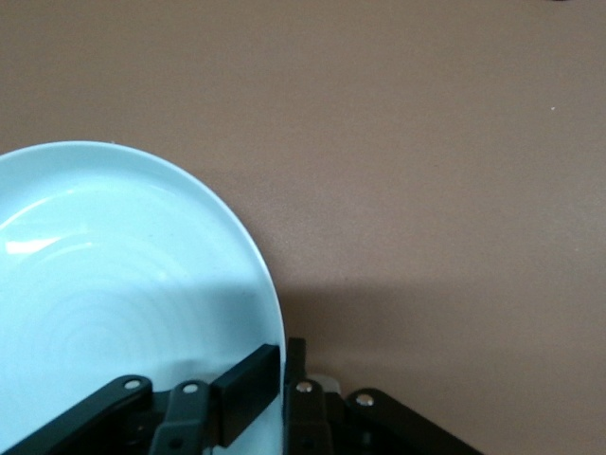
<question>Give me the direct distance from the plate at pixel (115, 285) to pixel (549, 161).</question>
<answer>23.3 cm.</answer>
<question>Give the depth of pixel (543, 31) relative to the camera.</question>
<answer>21.0 cm.</answer>
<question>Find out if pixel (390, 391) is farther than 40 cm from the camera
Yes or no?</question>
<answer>No.</answer>
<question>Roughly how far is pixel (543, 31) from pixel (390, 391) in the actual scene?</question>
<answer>21.8 cm.</answer>
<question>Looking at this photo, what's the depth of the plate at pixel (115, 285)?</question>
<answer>16.8 cm.</answer>
